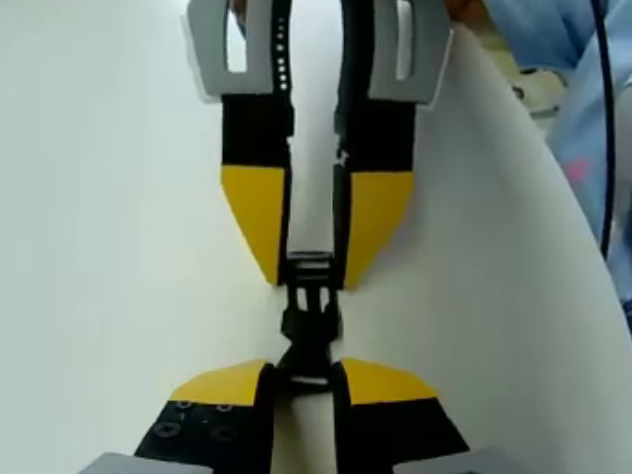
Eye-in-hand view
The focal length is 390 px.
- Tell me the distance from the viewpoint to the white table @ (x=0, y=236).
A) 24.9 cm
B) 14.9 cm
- B) 14.9 cm
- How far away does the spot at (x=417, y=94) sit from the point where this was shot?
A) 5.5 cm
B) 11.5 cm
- B) 11.5 cm
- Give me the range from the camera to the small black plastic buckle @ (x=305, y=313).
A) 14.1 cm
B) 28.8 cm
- A) 14.1 cm
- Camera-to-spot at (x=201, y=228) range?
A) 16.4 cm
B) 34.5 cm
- A) 16.4 cm
